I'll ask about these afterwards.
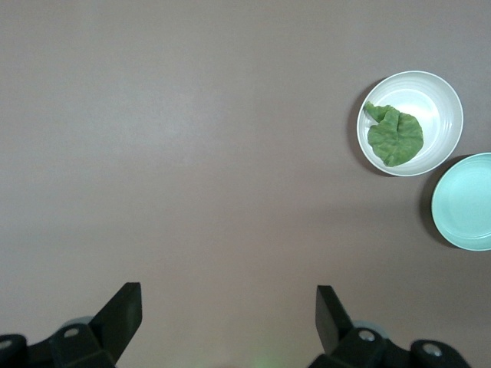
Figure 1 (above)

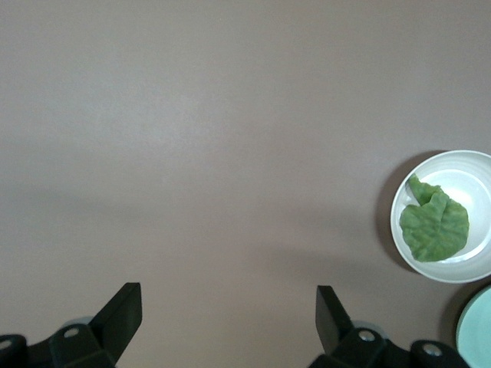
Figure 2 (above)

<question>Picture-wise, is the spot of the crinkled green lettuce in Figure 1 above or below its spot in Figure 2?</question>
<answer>above</answer>
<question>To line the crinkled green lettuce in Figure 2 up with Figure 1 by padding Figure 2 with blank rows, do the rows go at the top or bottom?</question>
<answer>bottom</answer>
